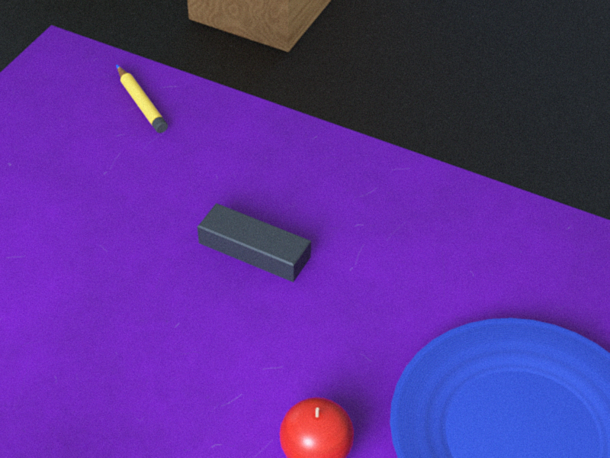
The real-world distance between the block at pixel x=255, y=242 and the marker at pixel x=142, y=101 is approximately 25.0 cm.
Measured from the camera, the block at pixel x=255, y=242 is 105.3 cm away.
Of the pair the point at x=606, y=136 and the marker at pixel x=142, y=101, the one farther out is the point at x=606, y=136.
The distance from the camera to the point at x=482, y=224 is 110.7 cm.
